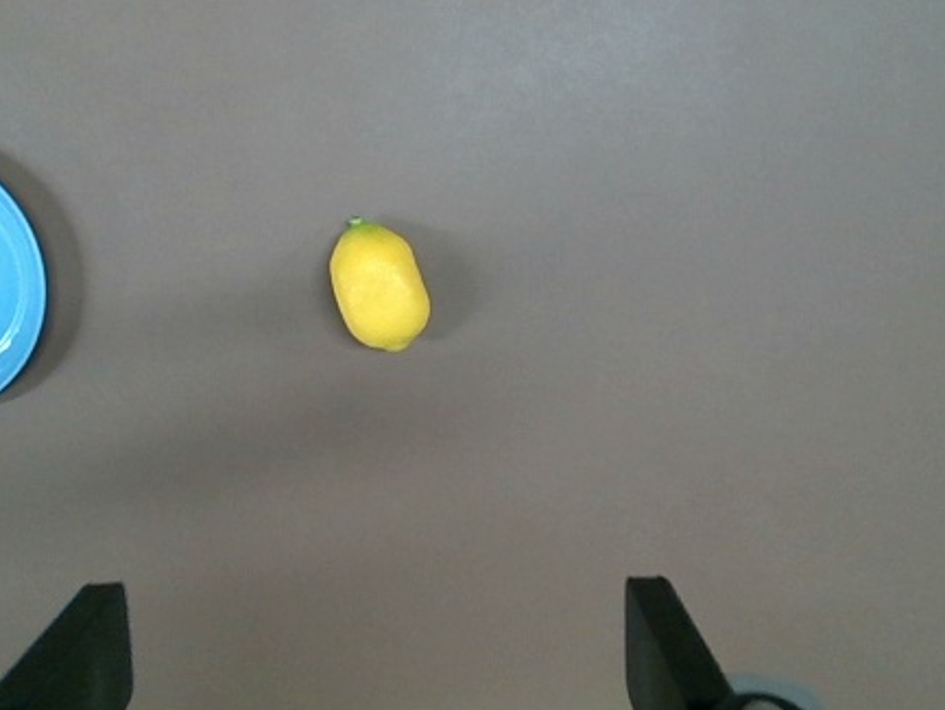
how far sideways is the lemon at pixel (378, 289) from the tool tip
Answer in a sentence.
The off-center distance of the lemon at pixel (378, 289) from the gripper centerline is 0.9 inches left.
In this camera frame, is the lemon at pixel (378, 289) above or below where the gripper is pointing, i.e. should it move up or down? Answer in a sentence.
The gripper, to aim squarely at the lemon at pixel (378, 289), must move in the image up.
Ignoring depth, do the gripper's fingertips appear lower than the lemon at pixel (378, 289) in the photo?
Yes.
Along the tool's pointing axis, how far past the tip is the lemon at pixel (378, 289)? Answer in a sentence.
The along-axis distance from the fingertips to the lemon at pixel (378, 289) works out to 15.1 inches.
